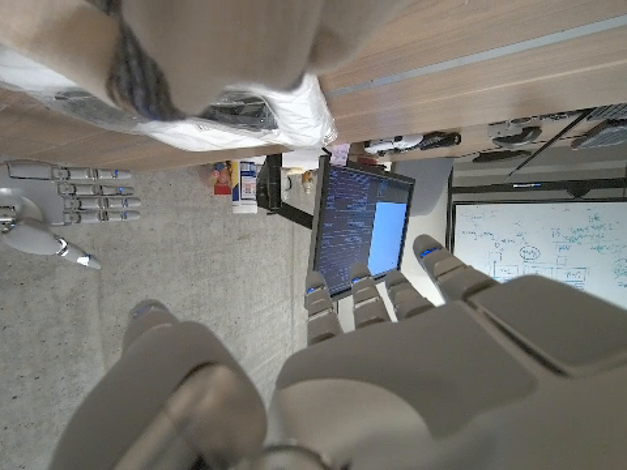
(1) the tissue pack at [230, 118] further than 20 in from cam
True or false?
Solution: False
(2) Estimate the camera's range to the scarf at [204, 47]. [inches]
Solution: 2.5
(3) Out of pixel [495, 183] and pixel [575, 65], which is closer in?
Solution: pixel [575, 65]
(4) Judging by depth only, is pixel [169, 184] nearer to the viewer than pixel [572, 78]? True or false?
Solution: False
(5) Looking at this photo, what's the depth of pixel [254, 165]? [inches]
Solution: 46.5
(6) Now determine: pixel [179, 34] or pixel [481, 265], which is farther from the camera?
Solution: pixel [481, 265]
